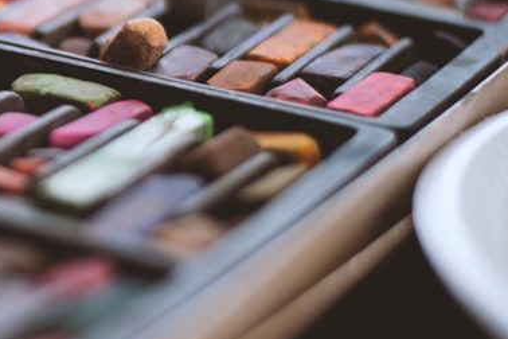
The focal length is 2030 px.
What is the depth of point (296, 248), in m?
0.467
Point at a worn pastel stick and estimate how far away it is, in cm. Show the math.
Pixel: (125, 160)
Opposite edges: (43, 202), (207, 115)
Size in the image = sqrt((207 - 43)^2 + (202 - 115)^2) = 186 px
Physical size: about 4.8 cm
Depth = focal length * physical size / size in the image = 2030 * 4.8 / 186 = 52.4 cm
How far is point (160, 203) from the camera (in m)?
0.499
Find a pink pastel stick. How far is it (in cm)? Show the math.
Pixel: (97, 123)
Opposite edges: (49, 141), (147, 104)
Size in the image = sqrt((147 - 49)^2 + (141 - 104)^2) = 105 px
Physical size: about 2.8 cm
Depth = focal length * physical size / size in the image = 2030 * 2.8 / 105 = 54.1 cm
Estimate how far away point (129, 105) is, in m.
0.559
